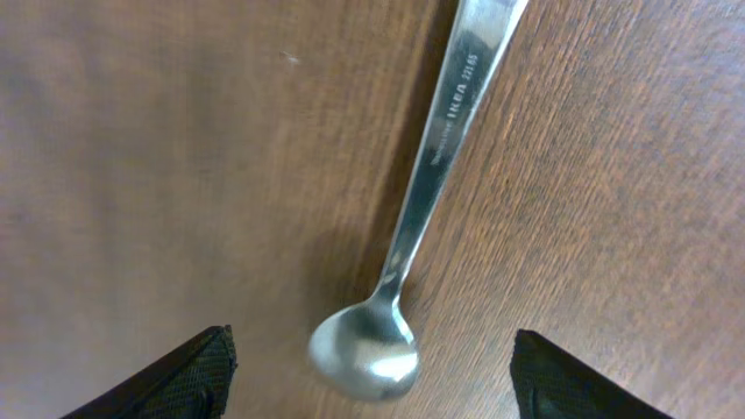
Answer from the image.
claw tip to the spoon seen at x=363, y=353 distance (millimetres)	54
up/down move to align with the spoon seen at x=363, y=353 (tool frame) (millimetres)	down by 39
